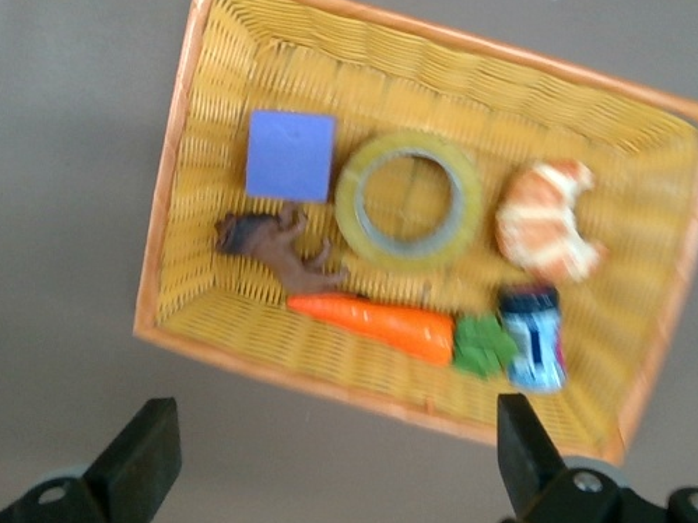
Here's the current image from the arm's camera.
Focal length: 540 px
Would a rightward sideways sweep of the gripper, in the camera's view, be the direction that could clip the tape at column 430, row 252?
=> Yes.
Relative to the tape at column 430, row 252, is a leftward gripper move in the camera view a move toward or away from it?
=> Away from.
